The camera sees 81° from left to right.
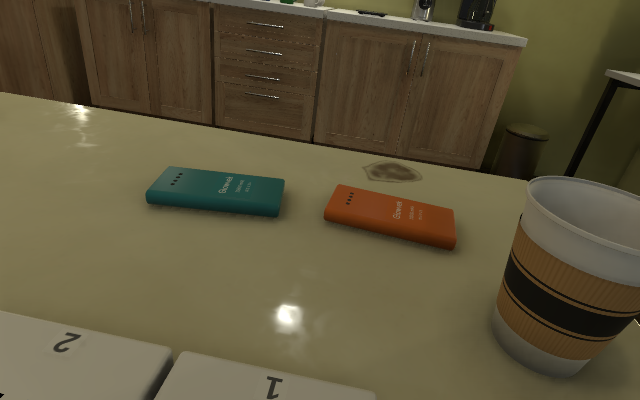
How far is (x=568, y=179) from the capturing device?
0.26m

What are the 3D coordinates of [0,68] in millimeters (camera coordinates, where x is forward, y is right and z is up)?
(2256, -1917, 789)

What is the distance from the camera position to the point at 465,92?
2.03 metres

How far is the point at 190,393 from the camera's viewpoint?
0.17 metres

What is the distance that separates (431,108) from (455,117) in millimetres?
144

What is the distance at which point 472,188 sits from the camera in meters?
0.50

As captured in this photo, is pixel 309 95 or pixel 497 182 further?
pixel 309 95

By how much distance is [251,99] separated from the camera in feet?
7.32

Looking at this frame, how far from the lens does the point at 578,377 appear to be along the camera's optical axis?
0.25m

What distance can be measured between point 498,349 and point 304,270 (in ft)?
0.50

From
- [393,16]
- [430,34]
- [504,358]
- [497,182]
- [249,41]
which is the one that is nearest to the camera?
[504,358]

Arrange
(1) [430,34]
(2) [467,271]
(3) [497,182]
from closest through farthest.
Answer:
(2) [467,271], (3) [497,182], (1) [430,34]

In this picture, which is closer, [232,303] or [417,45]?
[232,303]

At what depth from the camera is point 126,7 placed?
82.43 inches

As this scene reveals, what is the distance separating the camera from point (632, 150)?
2477mm

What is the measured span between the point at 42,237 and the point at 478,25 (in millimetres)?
2228

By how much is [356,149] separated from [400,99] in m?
0.41

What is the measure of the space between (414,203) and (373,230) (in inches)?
2.60

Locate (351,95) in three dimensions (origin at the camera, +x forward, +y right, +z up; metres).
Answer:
(2.131, 0.179, 0.592)

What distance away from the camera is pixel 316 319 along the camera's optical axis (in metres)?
0.27

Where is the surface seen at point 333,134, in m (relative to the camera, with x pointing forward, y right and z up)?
(2.246, 0.081, 0.391)

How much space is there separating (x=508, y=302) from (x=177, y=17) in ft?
7.57

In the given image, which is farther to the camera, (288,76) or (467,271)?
(288,76)
